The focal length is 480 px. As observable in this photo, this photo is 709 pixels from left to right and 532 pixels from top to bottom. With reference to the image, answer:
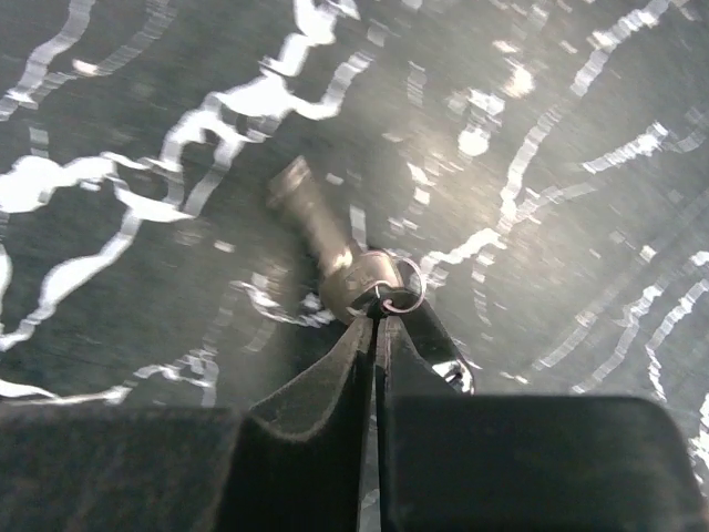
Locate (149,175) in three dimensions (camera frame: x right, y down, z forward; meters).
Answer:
(-0.060, -0.026, 0.146)

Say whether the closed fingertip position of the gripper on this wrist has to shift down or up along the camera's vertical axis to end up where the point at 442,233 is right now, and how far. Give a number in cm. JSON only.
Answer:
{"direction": "up", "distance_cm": 2.9}

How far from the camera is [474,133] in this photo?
0.14 meters

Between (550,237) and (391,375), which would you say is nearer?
(391,375)

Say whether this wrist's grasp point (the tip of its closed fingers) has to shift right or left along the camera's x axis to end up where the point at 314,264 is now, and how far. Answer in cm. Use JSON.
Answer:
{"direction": "left", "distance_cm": 1.9}

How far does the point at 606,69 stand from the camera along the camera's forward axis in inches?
5.43

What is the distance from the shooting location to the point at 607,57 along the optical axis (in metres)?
0.14

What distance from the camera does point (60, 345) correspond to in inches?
6.18

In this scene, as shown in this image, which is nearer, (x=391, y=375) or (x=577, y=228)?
(x=391, y=375)

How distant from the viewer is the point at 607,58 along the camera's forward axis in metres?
0.14

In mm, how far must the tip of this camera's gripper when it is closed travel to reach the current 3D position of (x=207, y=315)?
52

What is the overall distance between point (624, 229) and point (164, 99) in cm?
14.5

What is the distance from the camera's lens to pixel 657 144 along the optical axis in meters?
0.14

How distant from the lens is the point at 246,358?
0.16 metres

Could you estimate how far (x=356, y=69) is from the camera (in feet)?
0.46

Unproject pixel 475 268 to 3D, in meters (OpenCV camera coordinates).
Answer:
(0.039, 0.001, 0.151)

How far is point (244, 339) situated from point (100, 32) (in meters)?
0.10

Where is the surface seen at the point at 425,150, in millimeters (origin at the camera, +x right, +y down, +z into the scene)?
(22, -35, 144)

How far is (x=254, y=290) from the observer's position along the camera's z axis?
0.15m

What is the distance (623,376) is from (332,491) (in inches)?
5.10

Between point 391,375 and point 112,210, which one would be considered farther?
point 112,210

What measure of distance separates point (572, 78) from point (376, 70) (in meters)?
0.06

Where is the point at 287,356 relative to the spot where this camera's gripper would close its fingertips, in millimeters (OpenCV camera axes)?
(-28, 10, 8)

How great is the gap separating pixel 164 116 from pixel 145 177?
1.9 cm

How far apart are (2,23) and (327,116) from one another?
0.09m
